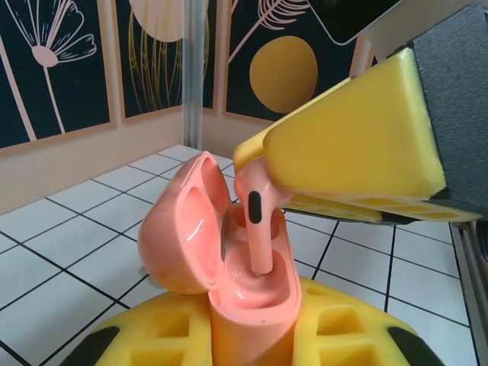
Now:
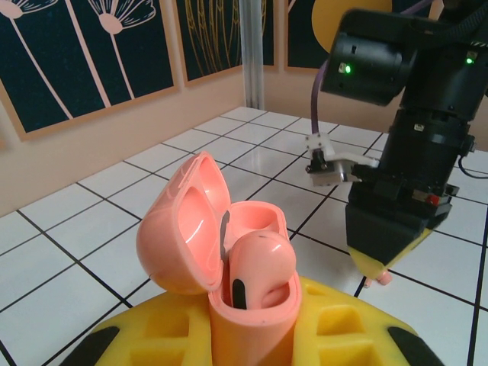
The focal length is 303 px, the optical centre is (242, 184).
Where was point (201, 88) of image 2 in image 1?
[139, 126]
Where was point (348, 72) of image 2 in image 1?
hidden
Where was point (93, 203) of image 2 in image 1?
[4, 249]
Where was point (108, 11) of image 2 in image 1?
[43, 44]
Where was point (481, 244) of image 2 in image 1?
[385, 292]
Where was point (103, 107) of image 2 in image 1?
[27, 140]
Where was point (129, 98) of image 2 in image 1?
[59, 132]
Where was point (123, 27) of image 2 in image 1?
[59, 60]
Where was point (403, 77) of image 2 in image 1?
moved
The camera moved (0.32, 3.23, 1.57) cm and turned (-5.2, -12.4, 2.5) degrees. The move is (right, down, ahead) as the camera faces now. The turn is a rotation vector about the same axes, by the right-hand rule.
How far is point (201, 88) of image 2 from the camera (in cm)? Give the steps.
Match in image 1: (139, 126)
Lens distortion: small
Corrected for the turn = (139, 126) rotated by (5.2, 12.4, -2.5) degrees = (204, 103)
Shift in y = 103 - 88 = 15 px
Pixels from centre = 103 - 184 = -81 px
Depth = (focal length * move down - pixels from centre * move ahead) / shift = (303 * 3.23 - (-81) * 1.57) / 15 = (978.69 - (-127.17)) / 15 = 1105.86 / 15 = 73.7 cm
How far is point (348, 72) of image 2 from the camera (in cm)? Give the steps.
Match in image 1: hidden, so can't triangulate
Depth ≈ 23.6 cm
